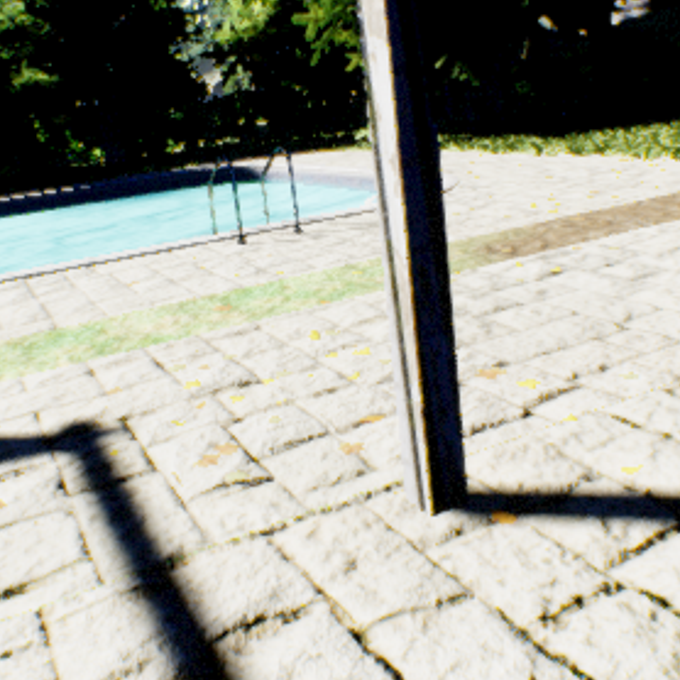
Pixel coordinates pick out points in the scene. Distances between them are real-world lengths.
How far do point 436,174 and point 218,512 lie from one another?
1.47 m

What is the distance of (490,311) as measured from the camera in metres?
5.04

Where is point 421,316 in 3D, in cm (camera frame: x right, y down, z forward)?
(26, -9, 262)

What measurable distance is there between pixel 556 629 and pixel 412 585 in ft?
1.42

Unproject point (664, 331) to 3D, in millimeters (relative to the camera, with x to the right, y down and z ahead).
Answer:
(1742, -73, 4379)

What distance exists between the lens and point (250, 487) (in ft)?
10.3

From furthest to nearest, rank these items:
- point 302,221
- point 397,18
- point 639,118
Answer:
1. point 639,118
2. point 302,221
3. point 397,18

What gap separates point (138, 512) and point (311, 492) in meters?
0.67

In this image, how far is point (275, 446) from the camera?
3.47 meters

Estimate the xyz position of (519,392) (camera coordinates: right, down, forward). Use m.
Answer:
(0.83, 0.22, 3.78)

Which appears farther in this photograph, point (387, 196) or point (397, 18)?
point (387, 196)

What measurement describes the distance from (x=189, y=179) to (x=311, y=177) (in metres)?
3.81

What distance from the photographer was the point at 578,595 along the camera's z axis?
7.76 ft

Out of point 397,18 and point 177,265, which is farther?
point 177,265

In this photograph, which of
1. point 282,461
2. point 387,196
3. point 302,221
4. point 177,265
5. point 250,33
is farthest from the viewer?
point 250,33

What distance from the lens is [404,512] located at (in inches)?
113

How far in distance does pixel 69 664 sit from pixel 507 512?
147 centimetres

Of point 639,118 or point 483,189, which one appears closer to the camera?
point 483,189

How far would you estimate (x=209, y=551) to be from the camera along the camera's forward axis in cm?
274

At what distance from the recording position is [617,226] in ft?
23.6

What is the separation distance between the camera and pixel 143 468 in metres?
3.38

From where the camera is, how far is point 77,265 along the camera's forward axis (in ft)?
26.1

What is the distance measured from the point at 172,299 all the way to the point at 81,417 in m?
2.34
